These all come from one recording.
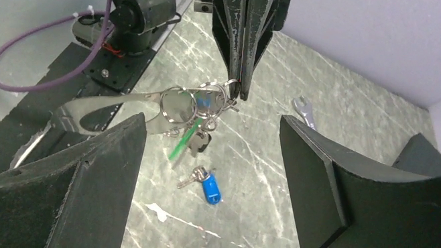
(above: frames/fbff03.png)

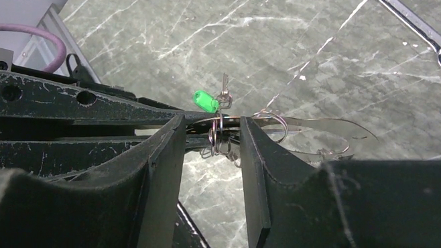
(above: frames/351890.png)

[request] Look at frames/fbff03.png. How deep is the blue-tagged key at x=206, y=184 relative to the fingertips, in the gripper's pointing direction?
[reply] 88 millimetres
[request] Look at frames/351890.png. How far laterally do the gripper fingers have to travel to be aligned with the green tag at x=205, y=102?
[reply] 24 millimetres to the left
